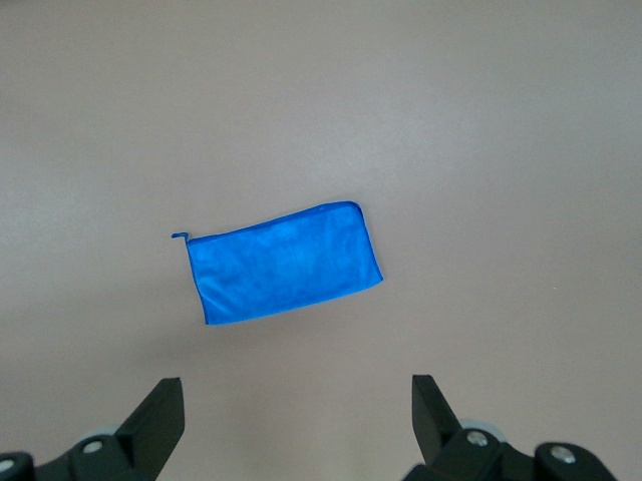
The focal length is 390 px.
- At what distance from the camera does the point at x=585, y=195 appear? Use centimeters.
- Approx. 63.0 centimeters.
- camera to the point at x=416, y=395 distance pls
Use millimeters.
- Approx. 142 millimeters.
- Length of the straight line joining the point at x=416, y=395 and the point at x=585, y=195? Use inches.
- Approx. 25.3 inches.
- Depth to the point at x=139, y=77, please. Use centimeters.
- Approx. 60.4 centimeters.
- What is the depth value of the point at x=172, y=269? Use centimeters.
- Approx. 63.6 centimeters.
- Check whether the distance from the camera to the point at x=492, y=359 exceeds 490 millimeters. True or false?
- True.
